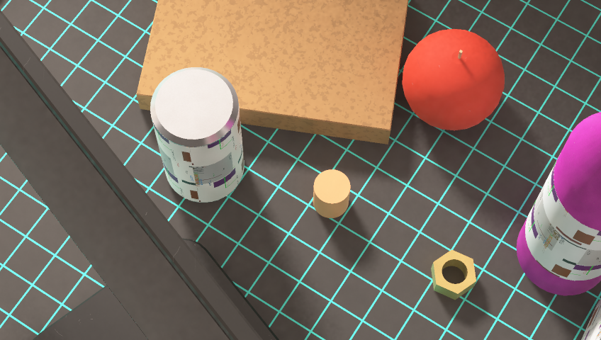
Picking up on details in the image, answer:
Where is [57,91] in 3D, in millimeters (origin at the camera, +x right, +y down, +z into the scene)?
(-95, -31, 467)

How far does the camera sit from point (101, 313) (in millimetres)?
943

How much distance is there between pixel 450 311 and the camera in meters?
0.956

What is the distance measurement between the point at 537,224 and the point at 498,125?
147mm

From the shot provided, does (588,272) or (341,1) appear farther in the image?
(341,1)

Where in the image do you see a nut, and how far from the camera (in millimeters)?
[458,263], 961 millimeters

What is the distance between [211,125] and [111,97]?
17.6cm

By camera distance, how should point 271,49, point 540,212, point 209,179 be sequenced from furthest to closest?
point 271,49
point 209,179
point 540,212

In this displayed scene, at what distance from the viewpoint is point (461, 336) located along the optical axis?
94.8cm

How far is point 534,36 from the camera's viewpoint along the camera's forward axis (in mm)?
1054

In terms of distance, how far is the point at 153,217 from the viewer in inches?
17.60

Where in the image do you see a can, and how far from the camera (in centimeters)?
(198, 133), 88.1 centimeters

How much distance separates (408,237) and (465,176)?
7.3cm

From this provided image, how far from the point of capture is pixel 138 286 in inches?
24.33

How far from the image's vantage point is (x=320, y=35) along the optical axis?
101.9 cm

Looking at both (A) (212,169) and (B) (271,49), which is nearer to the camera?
(A) (212,169)

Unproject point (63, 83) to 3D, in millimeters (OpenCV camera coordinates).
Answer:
(-204, -75, 1033)

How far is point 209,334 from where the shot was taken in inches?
18.97

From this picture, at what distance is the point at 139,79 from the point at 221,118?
17.4 centimetres
